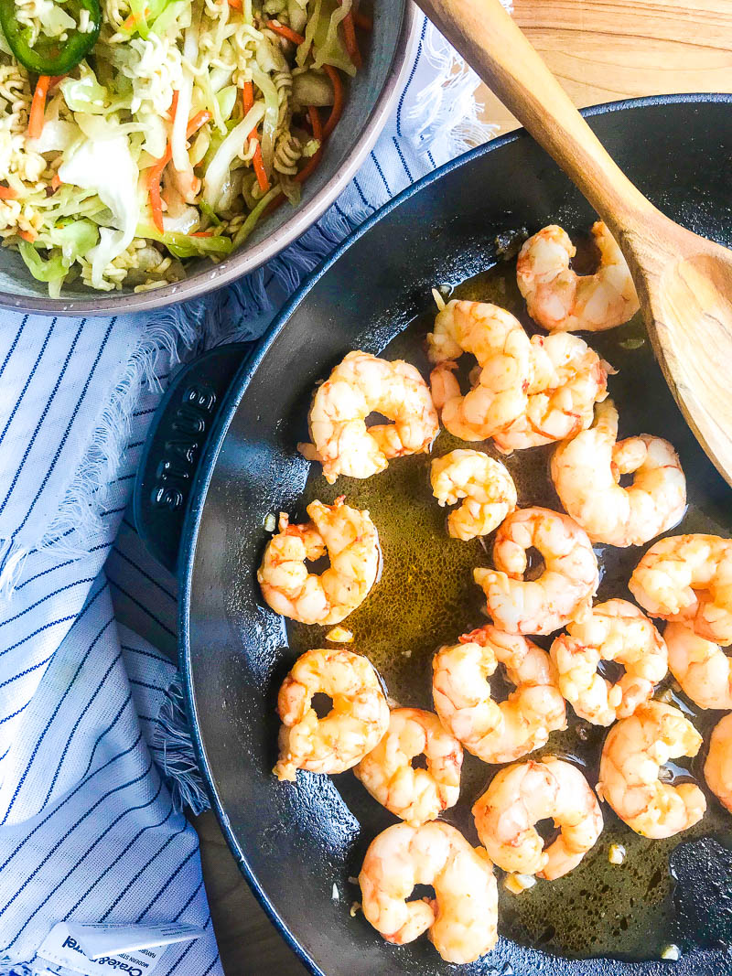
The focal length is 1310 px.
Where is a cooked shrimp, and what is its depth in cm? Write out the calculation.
Location: (603, 488)
Endpoints: (565, 441), (675, 524)
Size in the image = √((675 - 565)² + (524 - 441)²) = 138 px
Real size ≈ 4.6 cm
Depth = focal length · real size / size in the image = 1310 · 4.6 / 138 = 43.7 cm
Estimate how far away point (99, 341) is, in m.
0.428
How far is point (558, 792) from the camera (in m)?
0.434
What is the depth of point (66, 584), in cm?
43.4
